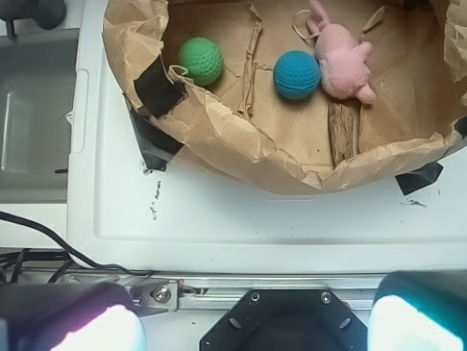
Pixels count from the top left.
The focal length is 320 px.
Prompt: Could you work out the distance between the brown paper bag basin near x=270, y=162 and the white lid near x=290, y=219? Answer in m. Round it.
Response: 0.13

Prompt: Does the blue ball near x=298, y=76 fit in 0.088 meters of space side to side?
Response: yes

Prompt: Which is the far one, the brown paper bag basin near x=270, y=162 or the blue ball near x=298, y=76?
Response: blue ball

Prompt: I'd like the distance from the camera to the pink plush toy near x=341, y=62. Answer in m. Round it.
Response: 0.26

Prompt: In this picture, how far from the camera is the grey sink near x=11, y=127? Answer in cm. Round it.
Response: 31

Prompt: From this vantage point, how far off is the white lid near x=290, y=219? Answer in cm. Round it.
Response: 28

